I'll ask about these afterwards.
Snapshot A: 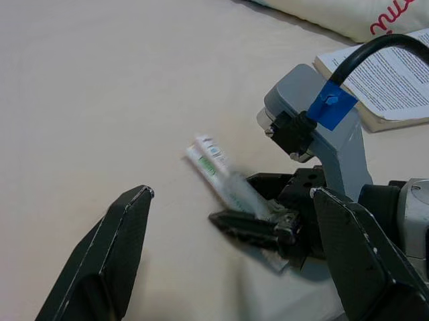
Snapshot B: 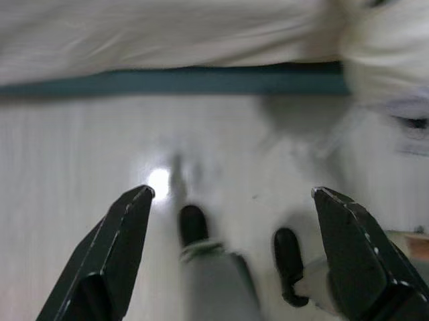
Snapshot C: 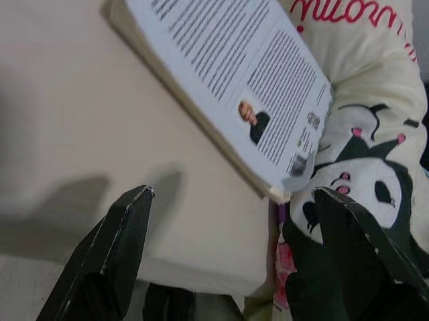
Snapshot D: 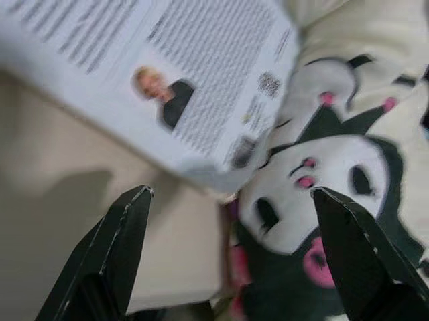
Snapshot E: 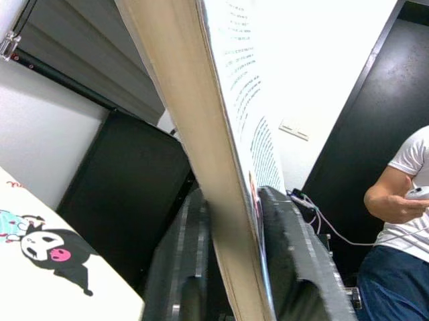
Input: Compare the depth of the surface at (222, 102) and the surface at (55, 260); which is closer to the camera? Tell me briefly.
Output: It looks like the surface at (222, 102) is nearer.
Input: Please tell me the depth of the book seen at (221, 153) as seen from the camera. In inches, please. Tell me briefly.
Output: Estimated at 3.0 inches.
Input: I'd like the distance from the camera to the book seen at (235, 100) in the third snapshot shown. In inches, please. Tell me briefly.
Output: Estimated at 7.8 inches.
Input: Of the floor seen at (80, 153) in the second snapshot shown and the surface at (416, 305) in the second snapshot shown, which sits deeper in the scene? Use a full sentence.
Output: The floor seen at (80, 153) in the second snapshot shown is the farther one.
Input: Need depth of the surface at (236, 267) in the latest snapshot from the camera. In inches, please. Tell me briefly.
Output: 3.9 inches or so.
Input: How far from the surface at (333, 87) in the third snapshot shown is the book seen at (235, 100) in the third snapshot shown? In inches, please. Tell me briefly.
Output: Best guess: 5.6 inches.
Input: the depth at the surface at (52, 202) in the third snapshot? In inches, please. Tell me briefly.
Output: That's 4.9 inches.
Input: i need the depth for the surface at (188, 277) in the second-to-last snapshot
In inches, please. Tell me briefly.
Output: About 7.5 inches from the camera.
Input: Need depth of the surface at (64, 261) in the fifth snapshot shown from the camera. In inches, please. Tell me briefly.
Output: It's about 15.9 inches away.
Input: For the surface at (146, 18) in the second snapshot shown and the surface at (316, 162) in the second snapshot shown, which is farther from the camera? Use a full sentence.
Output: The surface at (316, 162) in the second snapshot shown is deeper.
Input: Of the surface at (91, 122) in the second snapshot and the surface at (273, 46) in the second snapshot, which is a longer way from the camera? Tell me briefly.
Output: I think the surface at (91, 122) in the second snapshot.
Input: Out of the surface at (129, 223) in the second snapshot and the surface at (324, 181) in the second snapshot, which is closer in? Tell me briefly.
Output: The surface at (129, 223) in the second snapshot, it seems.
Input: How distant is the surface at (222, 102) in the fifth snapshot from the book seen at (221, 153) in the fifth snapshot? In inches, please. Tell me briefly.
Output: ~0.6 inches
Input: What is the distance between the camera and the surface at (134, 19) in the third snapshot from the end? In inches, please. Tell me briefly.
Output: I'd say 5.9 inches.
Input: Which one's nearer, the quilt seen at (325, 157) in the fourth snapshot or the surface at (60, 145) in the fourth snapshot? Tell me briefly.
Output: The surface at (60, 145) in the fourth snapshot, it seems.
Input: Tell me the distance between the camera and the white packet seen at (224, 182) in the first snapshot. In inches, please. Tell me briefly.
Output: I'd estimate 9.6 inches.
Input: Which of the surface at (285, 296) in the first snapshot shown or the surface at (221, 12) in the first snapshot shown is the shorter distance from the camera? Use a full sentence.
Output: The surface at (285, 296) in the first snapshot shown is closer to the camera.
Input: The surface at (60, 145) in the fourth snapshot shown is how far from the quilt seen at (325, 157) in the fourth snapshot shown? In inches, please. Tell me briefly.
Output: Close to 5.8 inches.
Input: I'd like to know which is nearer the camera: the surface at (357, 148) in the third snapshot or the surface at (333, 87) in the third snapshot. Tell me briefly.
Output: the surface at (357, 148) in the third snapshot
